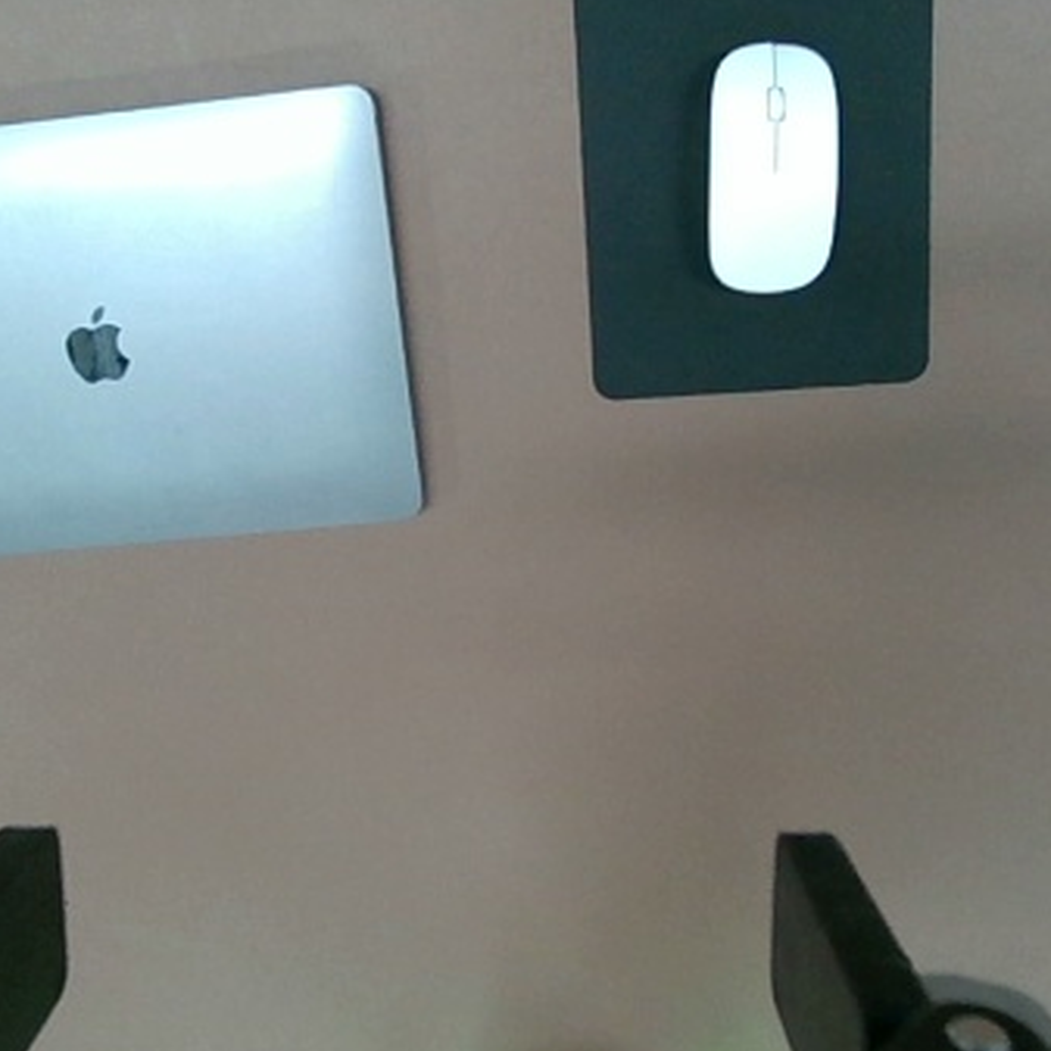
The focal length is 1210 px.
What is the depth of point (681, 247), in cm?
58.2
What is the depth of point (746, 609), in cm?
62.8
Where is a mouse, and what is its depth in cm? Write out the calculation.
Location: (771, 207)
Endpoints: (773, 42), (773, 291)
Size in pixels = 291 - 42 = 249 px
Real size ~ 11.2 cm
Depth = focal length * real size / size in pixels = 1210 * 11.2 / 249 = 54.4 cm
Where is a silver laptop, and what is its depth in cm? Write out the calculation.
Location: (79, 332)
Endpoints: (62, 119), (112, 543)
Size in pixels = sqrt((112 - 62)**2 + (543 - 119)**2) = 427 px
Real size ~ 21.1 cm
Depth = focal length * real size / size in pixels = 1210 * 21.1 / 427 = 59.8 cm
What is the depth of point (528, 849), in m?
0.665
